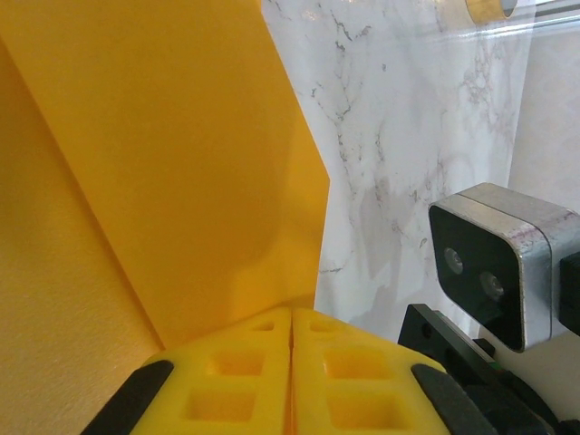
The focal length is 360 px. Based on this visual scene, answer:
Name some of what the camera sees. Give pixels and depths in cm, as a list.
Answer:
- paper (164,163): 7.4 cm

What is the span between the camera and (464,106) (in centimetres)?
28.5

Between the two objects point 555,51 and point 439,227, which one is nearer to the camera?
point 439,227

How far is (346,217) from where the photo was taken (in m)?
0.151

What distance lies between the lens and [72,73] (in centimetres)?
6.1

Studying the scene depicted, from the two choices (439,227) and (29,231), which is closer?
(29,231)

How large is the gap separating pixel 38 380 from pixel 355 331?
6.2cm

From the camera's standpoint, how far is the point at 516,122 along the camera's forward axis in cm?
55.7

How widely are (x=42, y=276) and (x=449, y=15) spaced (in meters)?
0.262

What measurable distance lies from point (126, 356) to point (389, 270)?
0.498 ft

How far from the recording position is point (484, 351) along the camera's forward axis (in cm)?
14.3

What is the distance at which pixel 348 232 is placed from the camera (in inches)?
6.06

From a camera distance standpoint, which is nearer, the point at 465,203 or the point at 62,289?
the point at 62,289

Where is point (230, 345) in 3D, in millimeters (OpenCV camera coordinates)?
(-12, 26, 71)

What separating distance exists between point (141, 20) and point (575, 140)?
701 mm

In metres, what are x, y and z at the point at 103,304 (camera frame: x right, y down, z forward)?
(-0.038, 0.018, 0.073)

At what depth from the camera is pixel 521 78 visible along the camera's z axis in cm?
53.8

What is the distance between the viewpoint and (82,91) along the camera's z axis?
0.062 metres
